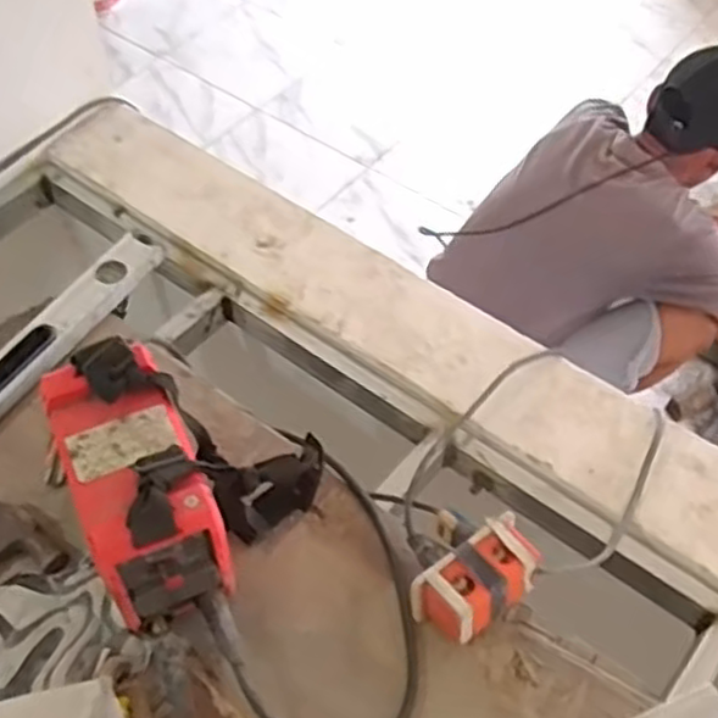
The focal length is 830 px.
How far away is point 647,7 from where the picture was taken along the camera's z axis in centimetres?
260.4

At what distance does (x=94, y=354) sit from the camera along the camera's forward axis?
2.320 feet

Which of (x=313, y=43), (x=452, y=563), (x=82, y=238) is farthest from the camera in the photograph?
(x=313, y=43)

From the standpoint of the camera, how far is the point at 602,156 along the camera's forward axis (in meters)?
1.363

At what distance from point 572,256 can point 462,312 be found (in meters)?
0.462

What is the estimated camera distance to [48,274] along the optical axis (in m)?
1.223

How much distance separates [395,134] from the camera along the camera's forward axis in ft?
7.402

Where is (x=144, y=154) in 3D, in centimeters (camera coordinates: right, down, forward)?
(-29.5, -28.0, 114.5)

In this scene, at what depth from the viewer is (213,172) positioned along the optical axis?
1.127 metres

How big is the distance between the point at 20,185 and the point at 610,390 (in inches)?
31.81

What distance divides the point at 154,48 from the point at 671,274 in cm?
184.0

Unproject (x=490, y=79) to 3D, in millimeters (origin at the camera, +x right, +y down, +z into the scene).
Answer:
(366, -780, 2399)

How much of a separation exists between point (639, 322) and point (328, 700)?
90.5 cm

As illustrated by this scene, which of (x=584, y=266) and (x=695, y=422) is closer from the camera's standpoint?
(x=584, y=266)

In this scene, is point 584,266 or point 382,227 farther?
point 382,227

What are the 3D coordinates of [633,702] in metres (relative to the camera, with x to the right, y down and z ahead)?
(0.240, 0.301, 0.726)

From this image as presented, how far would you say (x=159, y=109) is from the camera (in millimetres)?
2346

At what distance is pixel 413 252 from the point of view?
6.711ft

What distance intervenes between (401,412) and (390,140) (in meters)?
1.467

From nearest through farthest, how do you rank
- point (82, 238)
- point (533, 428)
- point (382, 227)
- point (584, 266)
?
point (533, 428)
point (82, 238)
point (584, 266)
point (382, 227)

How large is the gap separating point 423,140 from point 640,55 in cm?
71.6

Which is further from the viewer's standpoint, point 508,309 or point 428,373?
point 508,309

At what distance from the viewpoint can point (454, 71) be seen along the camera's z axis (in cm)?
241.3
